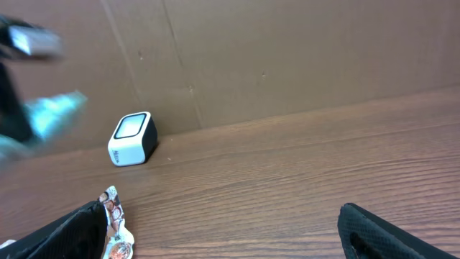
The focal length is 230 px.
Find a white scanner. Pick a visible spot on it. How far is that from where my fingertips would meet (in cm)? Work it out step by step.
Where the fingertips would meet: pixel (227, 214), depth ≈ 9.5 cm
White scanner: pixel (132, 138), depth ≈ 53.7 cm
Forward = object depth − fingertip depth = 53.7 − 9.5 = 44.2 cm
Right of the fingertips ≈ -22.0 cm
Down from the fingertips ≈ -1.2 cm
Distance = √(forward² + right² + down²) = √(44.2² + (-22.0)² + (-1.2)²) = 49.4 cm
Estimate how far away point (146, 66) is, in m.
0.596
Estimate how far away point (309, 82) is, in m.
0.574
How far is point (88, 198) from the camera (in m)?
0.470
